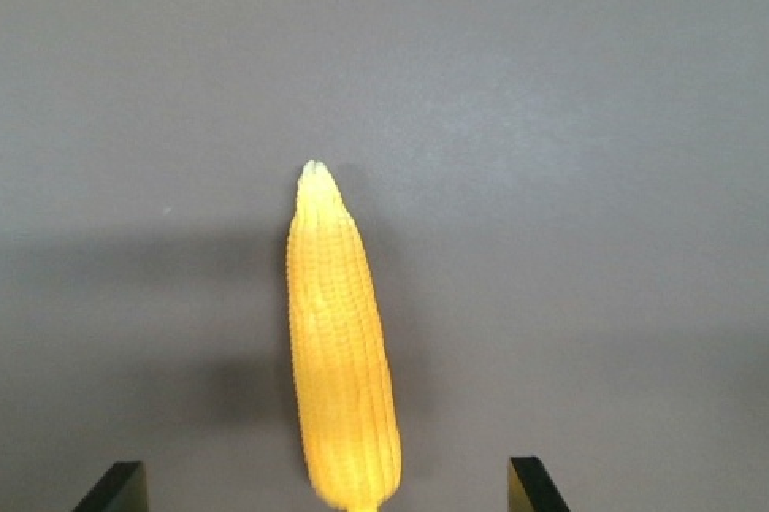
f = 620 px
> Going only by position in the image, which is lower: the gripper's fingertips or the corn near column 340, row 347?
the gripper's fingertips
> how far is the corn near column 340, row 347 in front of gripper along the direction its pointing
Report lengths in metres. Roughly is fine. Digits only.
0.13
